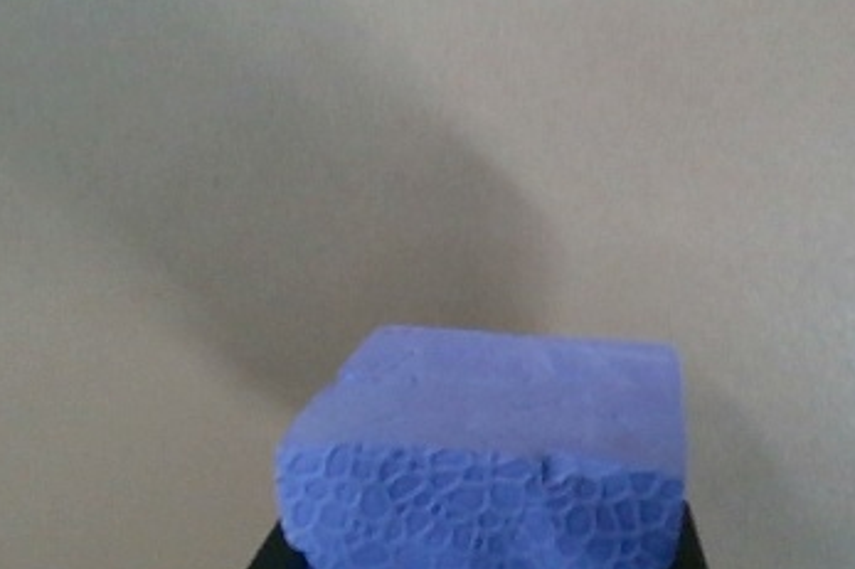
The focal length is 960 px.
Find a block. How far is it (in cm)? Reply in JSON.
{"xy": [484, 486], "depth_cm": 13.0}
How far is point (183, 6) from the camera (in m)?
0.236
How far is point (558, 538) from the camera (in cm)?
13.0
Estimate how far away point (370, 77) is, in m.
0.237
